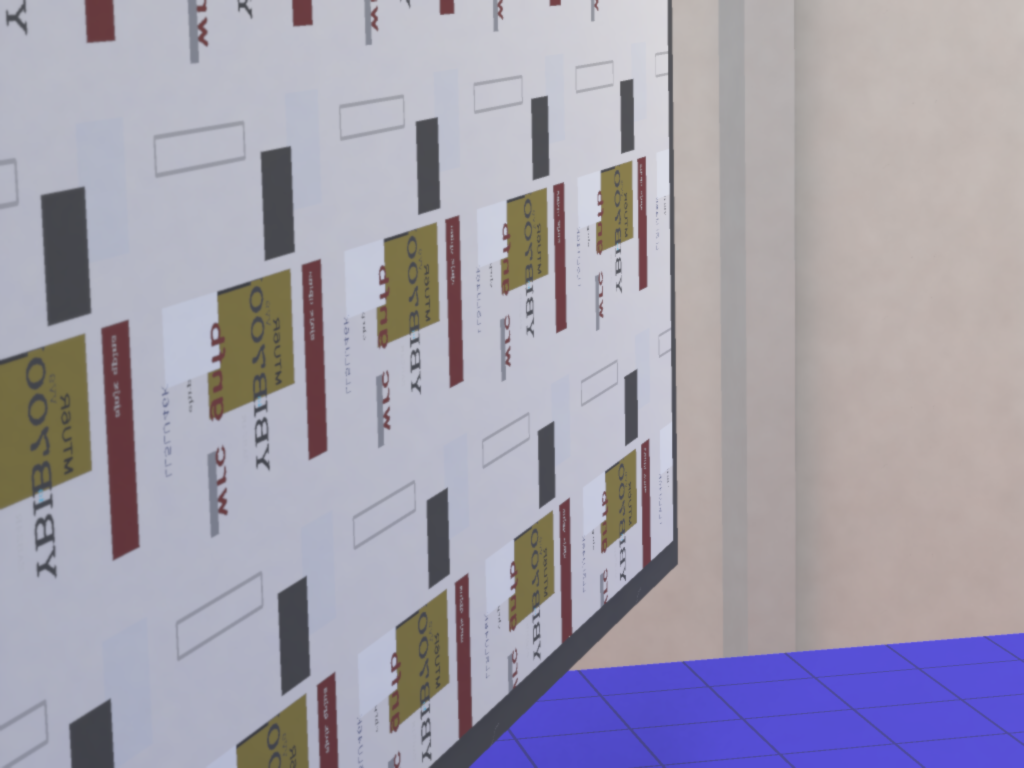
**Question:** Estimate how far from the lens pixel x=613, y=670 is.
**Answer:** 43.0in.

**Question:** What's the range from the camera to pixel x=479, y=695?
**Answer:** 26.9in.

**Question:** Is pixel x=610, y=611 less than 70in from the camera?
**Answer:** Yes.

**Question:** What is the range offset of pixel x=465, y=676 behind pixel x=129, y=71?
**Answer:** 8.0in.

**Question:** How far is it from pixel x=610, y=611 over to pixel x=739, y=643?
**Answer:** 91.6in.

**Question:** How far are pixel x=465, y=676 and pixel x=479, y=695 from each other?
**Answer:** 0.6in.

